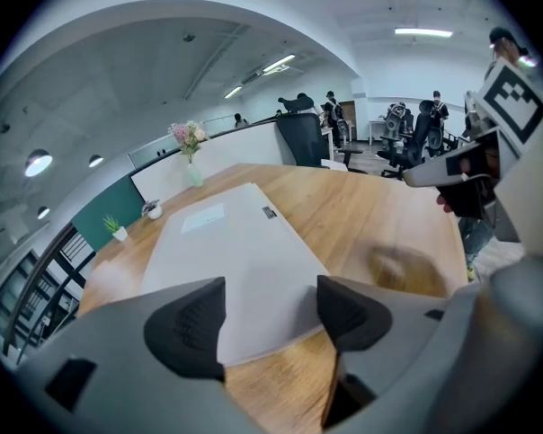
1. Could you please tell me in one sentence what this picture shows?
It shows a wide-angle view from a gripper over a wooden table with a flat, pale board-like object on it, in a large office-like room.
2. Tell me how far into the scene the point at 373,145 sits, measured from the camera. Reply in plain English.
Roughly 3131 mm.
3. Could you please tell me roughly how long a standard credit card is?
A standard credit card is about 8.6 centimetres long.
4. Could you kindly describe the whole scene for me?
A gripper's two dark-tipped fingers reach over a wooden table holding a flat, pale board-like object, with a vase of pink and white flowers and small potted plants further back. On the right is another device bearing a black-and-white square marker. Behind the table are office chairs and several people in a bright room with white walls and ceiling lights.
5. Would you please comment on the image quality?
The image is bright but somewhat soft, with strong fisheye distortion and dark corners.
6. I need to know: is the point at 228,252 over 90 mm from the camera?
Yes.
